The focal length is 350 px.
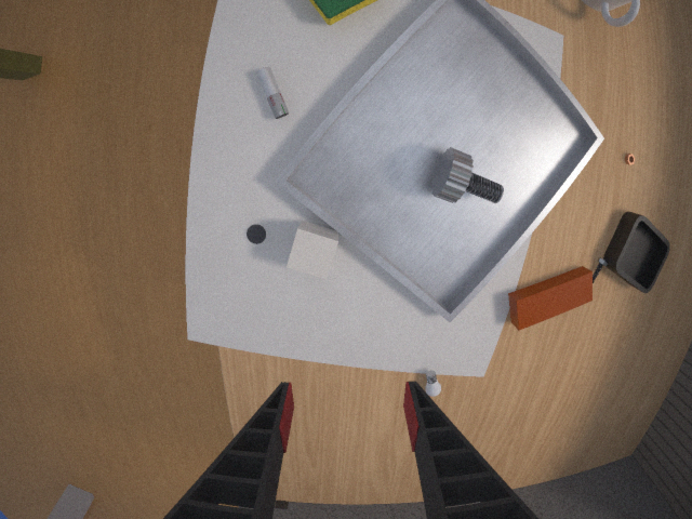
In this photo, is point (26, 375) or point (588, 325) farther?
point (26, 375)

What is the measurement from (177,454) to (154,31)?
1661 millimetres

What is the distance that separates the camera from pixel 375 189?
32.5 centimetres

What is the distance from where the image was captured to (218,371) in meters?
1.117

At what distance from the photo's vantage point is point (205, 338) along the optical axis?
37.6cm

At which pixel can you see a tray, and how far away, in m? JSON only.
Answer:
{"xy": [408, 134], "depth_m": 0.309}

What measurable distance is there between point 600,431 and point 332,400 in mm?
507

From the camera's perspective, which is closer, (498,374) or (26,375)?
(498,374)

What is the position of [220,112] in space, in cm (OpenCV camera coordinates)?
(-12.3, -14.3, 30.2)

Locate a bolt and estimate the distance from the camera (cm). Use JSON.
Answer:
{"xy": [457, 177], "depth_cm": 27.6}

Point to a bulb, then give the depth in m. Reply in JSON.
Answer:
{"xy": [433, 384], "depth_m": 0.381}

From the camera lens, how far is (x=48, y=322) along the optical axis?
1064mm

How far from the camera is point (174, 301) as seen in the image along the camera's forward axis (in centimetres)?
103.4

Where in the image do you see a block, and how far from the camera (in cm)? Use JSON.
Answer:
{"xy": [313, 250], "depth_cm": 30.6}

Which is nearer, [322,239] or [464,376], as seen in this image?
[322,239]

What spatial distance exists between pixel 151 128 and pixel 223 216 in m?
0.781

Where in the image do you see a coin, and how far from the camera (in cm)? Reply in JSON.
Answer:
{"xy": [256, 234], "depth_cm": 33.7}

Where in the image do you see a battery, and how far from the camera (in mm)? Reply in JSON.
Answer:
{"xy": [273, 92], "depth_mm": 285}

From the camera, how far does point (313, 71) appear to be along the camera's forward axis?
0.292 metres

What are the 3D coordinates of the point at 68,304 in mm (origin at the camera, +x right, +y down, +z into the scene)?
(-1081, 175, 1037)

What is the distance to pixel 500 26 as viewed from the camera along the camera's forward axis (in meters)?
0.263

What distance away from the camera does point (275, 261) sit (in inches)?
13.71

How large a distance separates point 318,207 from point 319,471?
39.1 centimetres
